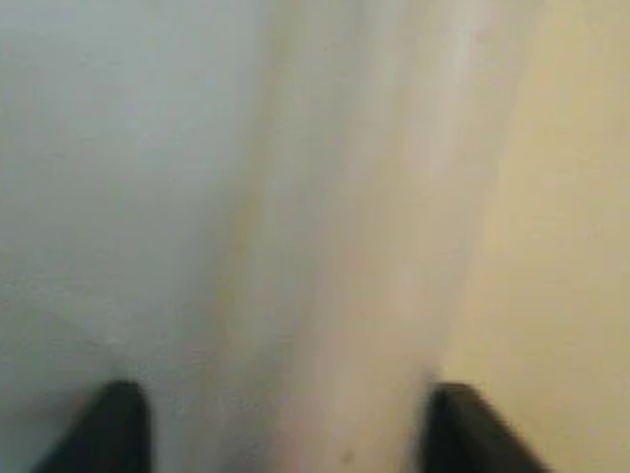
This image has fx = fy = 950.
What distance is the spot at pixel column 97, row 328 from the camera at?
~11.1 cm

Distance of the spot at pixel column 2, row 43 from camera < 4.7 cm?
no

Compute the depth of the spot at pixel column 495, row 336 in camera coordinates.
~13.1 cm

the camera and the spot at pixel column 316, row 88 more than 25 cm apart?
no

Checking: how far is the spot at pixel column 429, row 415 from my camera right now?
~11.5 cm

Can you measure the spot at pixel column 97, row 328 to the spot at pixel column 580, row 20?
~7.1 cm

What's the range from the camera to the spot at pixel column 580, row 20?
~12.2 cm

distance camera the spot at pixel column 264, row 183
~11.4 cm

